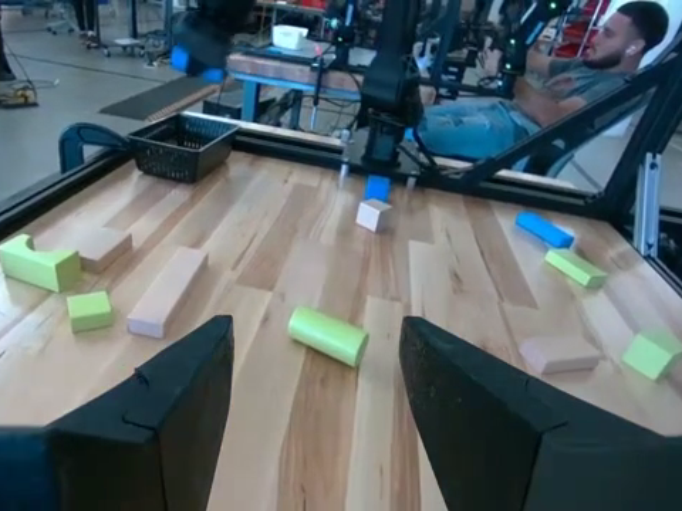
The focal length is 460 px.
Is the green block seen at [47, 270] sitting left or right of the fingertips?
A: right B: left
B: left

Left or right of the claw is the tan wood block seen at [161, 300]?
A: left B: right
A: left

how far forward must the claw go to be level with the green block seen at [47, 270]
A: 6.5 cm B: 13.1 cm C: 26.7 cm D: 3.2 cm
C: 26.7 cm

Along the gripper's pointing direction, would the tan wood block seen at [161, 300] lie beyond a 17 cm advance?
A: No B: Yes
B: Yes

Tell me the along-axis distance from the gripper's tips to the light green cylinder.
A: 23.2 cm B: 14.1 cm
A: 23.2 cm

